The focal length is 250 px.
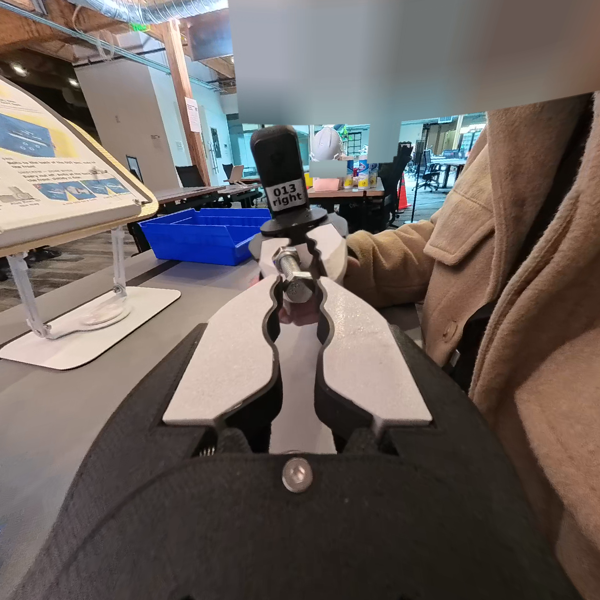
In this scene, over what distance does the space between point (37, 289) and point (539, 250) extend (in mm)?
3651

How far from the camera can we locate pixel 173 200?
7.707ft

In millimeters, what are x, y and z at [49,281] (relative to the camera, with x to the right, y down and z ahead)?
(-2693, -200, 2710)

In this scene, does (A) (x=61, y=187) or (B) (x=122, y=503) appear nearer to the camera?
(B) (x=122, y=503)

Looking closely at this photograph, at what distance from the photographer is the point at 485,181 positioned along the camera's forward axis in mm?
255

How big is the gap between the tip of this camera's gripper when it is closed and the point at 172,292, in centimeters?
44.3

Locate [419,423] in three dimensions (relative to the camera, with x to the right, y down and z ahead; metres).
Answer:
(0.030, 0.030, 0.062)

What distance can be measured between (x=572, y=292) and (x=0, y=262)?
5.002 m

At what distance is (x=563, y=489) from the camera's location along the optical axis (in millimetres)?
84

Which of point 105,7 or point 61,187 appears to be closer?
point 61,187

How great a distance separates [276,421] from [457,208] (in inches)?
11.65

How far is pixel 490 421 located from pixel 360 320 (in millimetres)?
125

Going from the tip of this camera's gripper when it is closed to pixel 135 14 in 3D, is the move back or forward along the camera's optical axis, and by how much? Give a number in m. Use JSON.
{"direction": "forward", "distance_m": 2.986}

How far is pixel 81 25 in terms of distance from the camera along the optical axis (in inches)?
144.63

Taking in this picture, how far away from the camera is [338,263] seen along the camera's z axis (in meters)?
0.183

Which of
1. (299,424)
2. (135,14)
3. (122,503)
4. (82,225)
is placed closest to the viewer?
(122,503)

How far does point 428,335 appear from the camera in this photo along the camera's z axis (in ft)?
0.969

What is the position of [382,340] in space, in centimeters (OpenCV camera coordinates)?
(2.8, 1.4, 8.5)

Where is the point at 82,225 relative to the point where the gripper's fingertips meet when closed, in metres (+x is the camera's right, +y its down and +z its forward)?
(-0.301, -0.092, 0.206)

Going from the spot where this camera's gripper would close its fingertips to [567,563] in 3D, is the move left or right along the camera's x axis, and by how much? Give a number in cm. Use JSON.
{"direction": "right", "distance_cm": 11.0}

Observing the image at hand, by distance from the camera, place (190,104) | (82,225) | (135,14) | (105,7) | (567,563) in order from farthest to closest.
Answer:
(190,104)
(135,14)
(105,7)
(82,225)
(567,563)

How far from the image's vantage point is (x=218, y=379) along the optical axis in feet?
0.238

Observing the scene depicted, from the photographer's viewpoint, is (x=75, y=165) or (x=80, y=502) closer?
(x=80, y=502)

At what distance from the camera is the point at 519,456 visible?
0.138 m

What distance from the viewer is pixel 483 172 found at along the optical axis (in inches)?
10.26

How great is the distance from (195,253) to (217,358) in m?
0.633

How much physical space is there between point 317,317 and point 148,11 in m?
4.960
